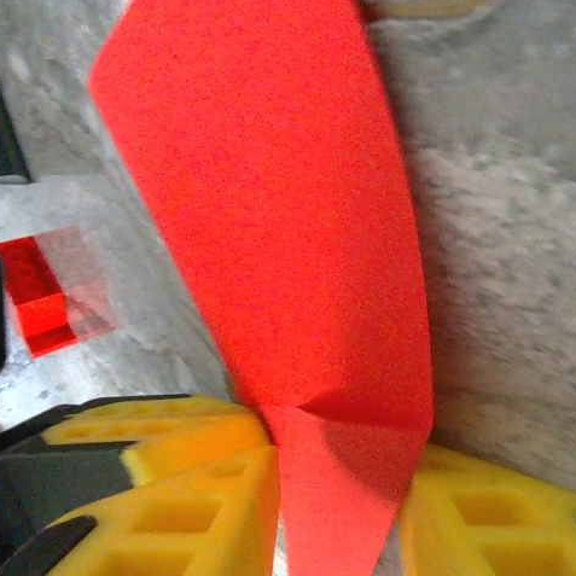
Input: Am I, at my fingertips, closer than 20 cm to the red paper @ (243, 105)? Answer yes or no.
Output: yes
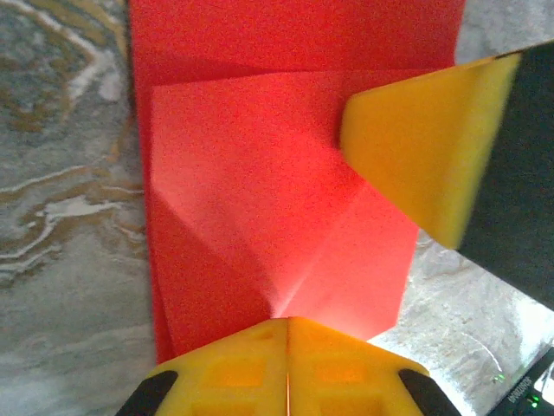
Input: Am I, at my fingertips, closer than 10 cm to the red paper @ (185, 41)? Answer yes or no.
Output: yes
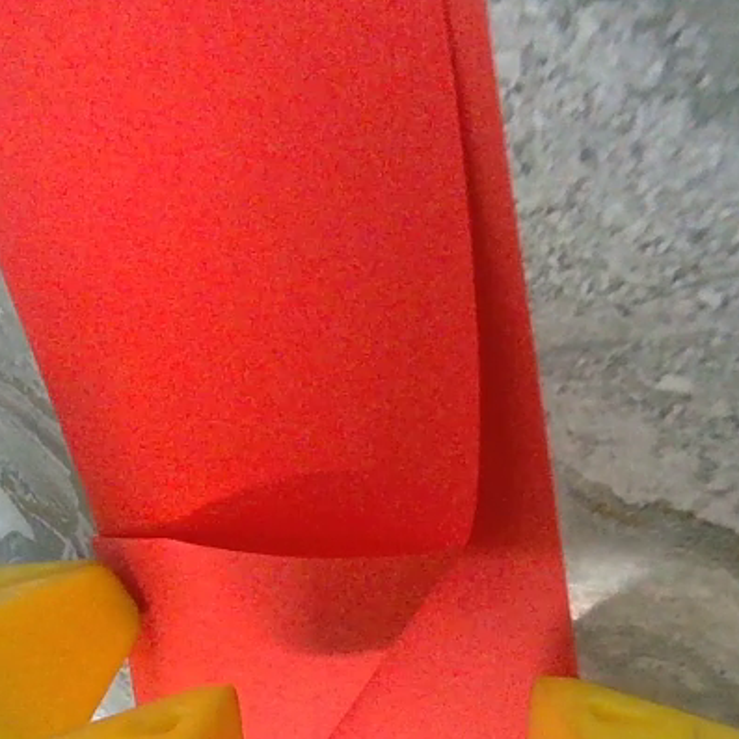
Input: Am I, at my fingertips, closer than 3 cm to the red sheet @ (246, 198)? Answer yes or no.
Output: no
